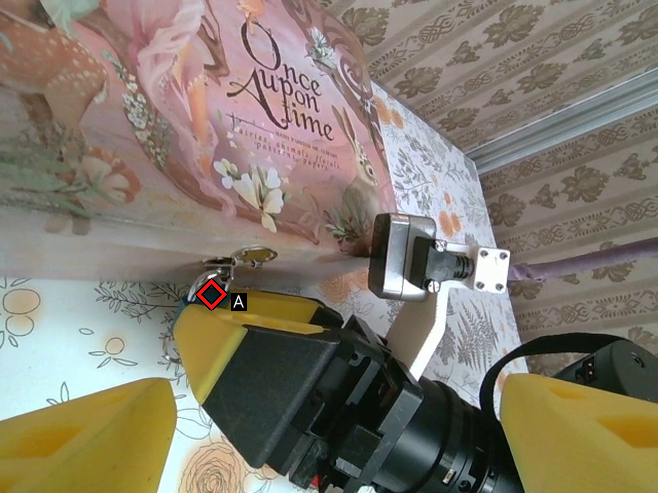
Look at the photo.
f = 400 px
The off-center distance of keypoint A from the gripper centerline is 0.06 meters left.
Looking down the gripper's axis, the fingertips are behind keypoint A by 0.10 meters.
